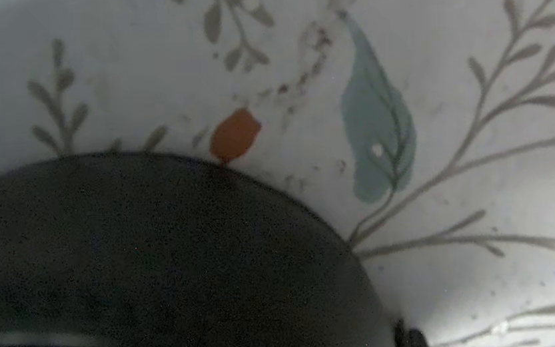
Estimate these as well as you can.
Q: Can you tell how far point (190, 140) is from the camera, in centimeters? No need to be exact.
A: The depth is 8 centimeters.
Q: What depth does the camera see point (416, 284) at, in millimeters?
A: Maybe 93 millimeters.
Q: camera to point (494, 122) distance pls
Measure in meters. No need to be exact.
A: Its depth is about 0.07 meters.
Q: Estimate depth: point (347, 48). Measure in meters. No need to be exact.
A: I'd say 0.07 meters.
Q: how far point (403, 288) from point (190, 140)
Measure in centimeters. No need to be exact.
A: Just about 5 centimeters.
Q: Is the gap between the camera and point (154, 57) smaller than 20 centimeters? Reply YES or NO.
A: YES.
